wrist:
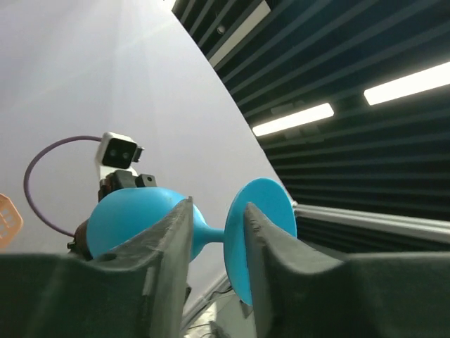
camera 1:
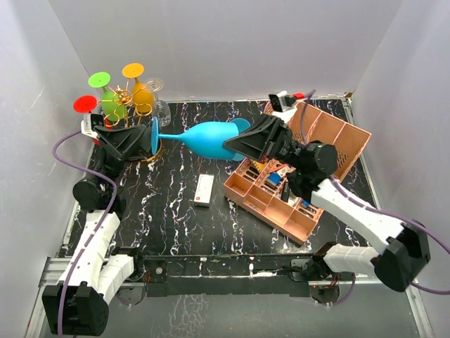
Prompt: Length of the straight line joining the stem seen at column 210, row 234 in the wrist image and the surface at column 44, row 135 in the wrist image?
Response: 0.763 metres

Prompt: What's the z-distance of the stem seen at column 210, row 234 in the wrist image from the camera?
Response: 0.187 metres

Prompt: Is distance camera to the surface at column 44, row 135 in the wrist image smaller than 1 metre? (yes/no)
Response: Yes

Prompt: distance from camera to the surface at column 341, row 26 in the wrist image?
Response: 1.658 metres

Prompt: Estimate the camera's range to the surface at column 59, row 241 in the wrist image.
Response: 0.764 metres

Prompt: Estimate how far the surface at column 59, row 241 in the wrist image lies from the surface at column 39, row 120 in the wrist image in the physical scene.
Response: 0.342 metres

